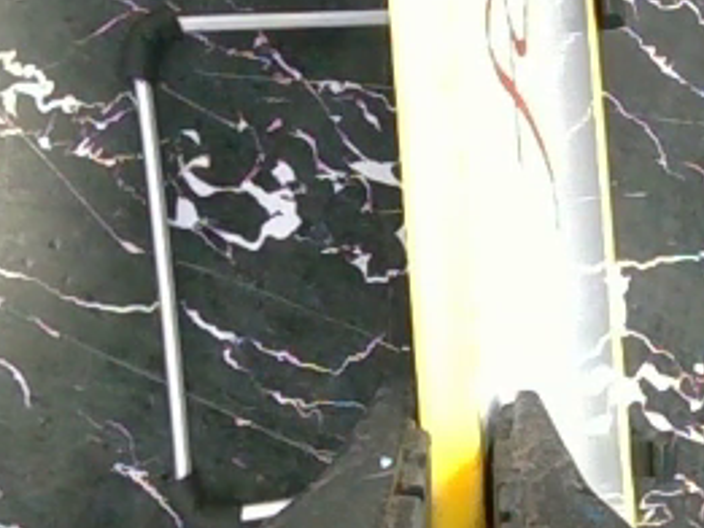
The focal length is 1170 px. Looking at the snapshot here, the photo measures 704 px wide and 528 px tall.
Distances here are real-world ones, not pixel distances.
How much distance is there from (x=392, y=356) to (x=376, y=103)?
0.275 feet

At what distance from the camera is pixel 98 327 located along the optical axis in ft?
1.157

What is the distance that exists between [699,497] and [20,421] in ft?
0.792

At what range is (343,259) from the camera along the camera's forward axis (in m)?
0.380

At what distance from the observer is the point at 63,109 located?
13.90 inches

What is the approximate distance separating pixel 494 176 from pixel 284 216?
0.770 ft

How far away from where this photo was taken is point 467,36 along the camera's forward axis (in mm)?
133

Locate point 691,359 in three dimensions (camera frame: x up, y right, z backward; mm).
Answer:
(-36, 128, -427)

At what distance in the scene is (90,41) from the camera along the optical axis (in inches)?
14.07

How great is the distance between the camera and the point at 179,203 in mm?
363

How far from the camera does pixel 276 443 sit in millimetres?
369

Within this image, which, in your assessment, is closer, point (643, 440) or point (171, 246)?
point (171, 246)

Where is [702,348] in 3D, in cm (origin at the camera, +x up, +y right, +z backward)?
(-3.2, 13.2, -42.9)

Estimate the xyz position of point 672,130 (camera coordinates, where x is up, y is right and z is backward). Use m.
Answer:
(0.050, 0.121, -0.430)

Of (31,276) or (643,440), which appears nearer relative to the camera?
(31,276)

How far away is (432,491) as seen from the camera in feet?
0.383

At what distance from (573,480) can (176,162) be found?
0.273 m

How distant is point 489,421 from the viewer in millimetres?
124

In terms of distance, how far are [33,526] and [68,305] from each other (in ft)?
0.209
